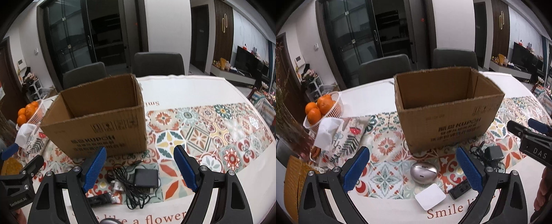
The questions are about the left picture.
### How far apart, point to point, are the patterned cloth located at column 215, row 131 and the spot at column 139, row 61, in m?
0.647

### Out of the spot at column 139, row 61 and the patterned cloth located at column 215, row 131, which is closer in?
patterned cloth located at column 215, row 131

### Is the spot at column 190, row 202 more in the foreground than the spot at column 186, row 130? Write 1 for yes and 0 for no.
1

